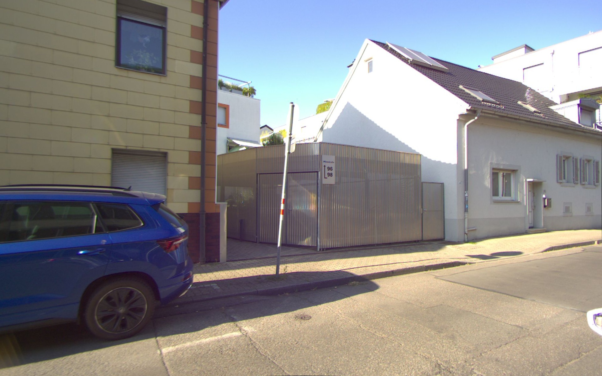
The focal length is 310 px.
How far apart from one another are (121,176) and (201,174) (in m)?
1.57

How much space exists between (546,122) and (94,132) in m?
16.1

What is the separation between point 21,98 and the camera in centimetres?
546

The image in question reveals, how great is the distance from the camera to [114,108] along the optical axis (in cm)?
617

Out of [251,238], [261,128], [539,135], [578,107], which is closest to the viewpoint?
[251,238]

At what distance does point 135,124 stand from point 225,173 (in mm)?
4792

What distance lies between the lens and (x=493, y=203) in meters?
12.3

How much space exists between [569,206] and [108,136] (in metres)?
19.2

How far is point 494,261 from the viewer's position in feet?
27.7

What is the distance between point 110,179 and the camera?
629 centimetres

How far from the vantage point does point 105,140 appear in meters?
6.02

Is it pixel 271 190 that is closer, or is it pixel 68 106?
pixel 68 106

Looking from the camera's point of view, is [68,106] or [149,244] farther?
[68,106]

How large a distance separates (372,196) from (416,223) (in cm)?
233

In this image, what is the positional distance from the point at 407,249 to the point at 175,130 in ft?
24.9

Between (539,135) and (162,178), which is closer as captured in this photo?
(162,178)

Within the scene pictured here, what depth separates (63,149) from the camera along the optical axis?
5.70 meters

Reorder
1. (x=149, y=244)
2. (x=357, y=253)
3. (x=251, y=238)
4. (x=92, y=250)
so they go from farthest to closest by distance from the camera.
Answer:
(x=251, y=238) → (x=357, y=253) → (x=149, y=244) → (x=92, y=250)

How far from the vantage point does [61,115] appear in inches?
226

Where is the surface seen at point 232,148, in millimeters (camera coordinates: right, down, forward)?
(-6367, -3668, 27880)

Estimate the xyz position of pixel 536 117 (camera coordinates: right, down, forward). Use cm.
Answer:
(1029, -307, 1360)

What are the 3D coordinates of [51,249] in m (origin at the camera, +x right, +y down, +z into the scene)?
(-2.56, 0.58, 3.14)

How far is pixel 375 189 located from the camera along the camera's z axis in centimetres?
980
